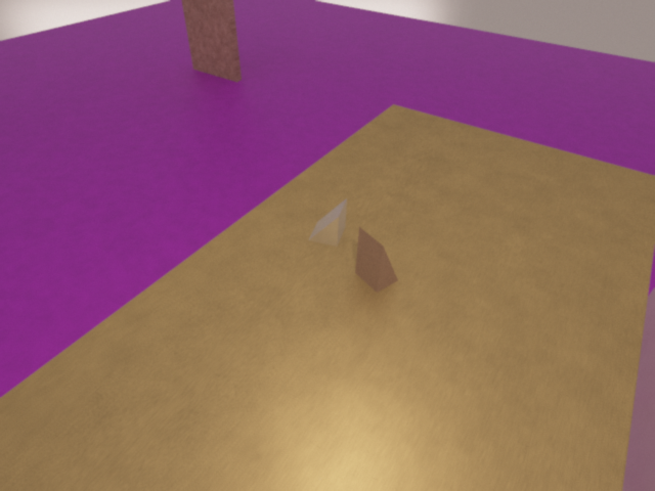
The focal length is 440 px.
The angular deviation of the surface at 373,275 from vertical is 0°.
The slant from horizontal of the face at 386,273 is 90°.
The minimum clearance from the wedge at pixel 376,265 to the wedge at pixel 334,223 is 72 millimeters.
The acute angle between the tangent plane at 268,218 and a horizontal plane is 0°.
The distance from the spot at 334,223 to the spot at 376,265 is 125 millimeters.
